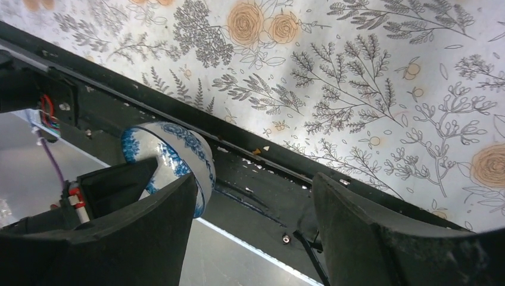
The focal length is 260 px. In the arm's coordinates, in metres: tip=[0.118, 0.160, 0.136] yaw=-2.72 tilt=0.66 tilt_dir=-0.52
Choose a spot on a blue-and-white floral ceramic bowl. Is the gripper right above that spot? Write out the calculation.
Blue-and-white floral ceramic bowl: pixel (164, 140)
Going straight down, the gripper lands at: (309, 121)
Offset right in the picture ≈ -0.106 m
Offset up in the picture ≈ -0.005 m
Picture right, in the arm's axes = (cos(yaw), sin(yaw)) = (cos(-2.72), sin(-2.72)) = (-0.912, -0.409)
Picture up, in the arm's axes = (-sin(yaw), cos(yaw)) = (0.409, -0.912)
Move = offset right × picture right + offset up × picture up = -0.106 × (-0.912, -0.409) + (-0.005) × (0.409, -0.912) = (0.095, 0.048) m
Target = tip + move = (0.118, 0.160) + (0.095, 0.048) = (0.213, 0.208) m
Length of the move = √(0.095² + 0.048²) = 0.106 m
Lined up (within 0.02 m)? 0.106 ≥ 0.02, so no
